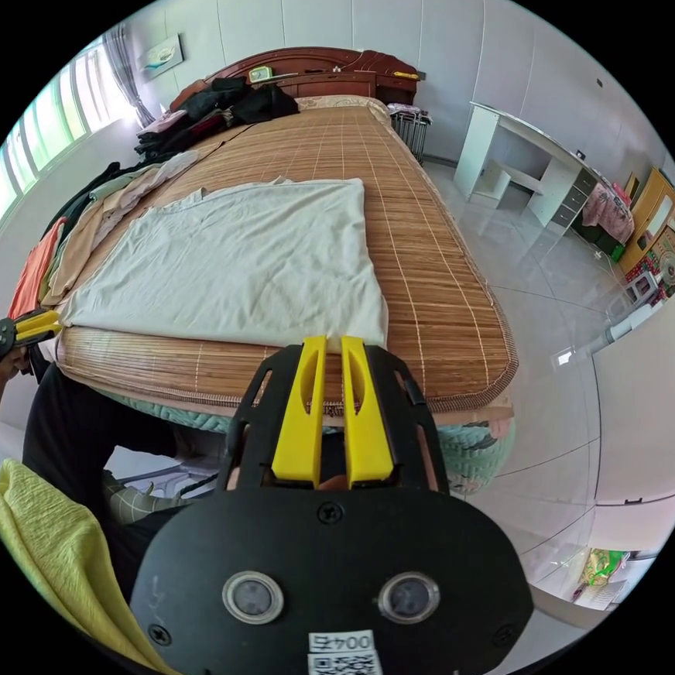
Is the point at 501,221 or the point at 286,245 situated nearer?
the point at 286,245

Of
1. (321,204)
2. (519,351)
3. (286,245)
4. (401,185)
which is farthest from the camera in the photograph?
(519,351)

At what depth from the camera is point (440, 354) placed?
7.14 inches

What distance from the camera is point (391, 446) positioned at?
6.4 cm

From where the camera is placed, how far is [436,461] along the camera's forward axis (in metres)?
0.060

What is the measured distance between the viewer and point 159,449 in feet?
1.624

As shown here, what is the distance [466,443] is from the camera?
20.8cm

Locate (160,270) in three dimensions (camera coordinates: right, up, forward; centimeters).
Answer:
(-28.6, 11.3, 27.2)

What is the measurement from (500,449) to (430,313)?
217 mm

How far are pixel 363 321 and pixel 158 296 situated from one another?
0.902 feet

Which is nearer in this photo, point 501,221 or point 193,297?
point 193,297

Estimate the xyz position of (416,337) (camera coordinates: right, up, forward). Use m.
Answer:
(0.071, 0.000, 0.189)

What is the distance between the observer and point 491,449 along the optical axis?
20.8 cm

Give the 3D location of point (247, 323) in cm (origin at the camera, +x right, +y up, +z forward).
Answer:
(-8.6, 1.4, 19.5)

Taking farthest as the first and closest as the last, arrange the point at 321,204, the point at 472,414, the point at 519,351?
the point at 519,351 > the point at 321,204 > the point at 472,414

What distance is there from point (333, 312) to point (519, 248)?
5.797 ft

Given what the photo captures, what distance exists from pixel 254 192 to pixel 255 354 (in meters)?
0.376

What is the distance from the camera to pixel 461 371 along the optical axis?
175 mm

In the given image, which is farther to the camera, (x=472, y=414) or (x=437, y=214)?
(x=437, y=214)

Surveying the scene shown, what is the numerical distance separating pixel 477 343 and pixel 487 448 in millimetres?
140

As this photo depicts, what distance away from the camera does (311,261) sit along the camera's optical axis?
0.240 meters

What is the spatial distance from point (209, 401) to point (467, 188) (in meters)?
2.041

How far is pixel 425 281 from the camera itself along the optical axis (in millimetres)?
232
